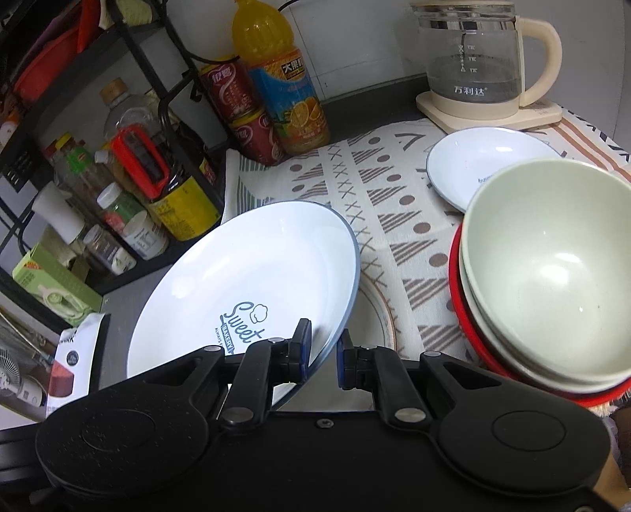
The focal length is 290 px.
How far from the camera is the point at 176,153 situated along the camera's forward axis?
27.4 centimetres

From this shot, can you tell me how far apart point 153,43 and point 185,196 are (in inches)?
11.16

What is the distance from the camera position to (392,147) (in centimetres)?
38.9

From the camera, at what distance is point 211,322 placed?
20.8 cm

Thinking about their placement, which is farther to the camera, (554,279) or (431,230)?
(431,230)

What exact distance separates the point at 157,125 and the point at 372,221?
0.280 metres

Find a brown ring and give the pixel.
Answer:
[383,312]

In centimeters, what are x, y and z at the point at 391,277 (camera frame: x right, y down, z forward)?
(6.1, 1.5, 26.8)

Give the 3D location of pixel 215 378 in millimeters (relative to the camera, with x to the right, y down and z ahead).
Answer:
(-32, 35, 78)

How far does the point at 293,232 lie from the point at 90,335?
38.7 cm

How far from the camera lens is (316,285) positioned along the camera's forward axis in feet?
0.597

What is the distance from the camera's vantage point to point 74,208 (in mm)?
355

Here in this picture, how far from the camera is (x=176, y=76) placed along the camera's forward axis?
36.3cm

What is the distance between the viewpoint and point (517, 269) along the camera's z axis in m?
0.184

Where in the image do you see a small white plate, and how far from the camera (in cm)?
(473, 166), 31.3 cm

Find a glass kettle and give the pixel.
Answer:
(473, 59)

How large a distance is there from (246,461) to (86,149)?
49.4 centimetres

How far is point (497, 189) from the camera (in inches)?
6.52

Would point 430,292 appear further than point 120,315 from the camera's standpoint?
No

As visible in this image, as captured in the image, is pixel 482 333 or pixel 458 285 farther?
pixel 458 285
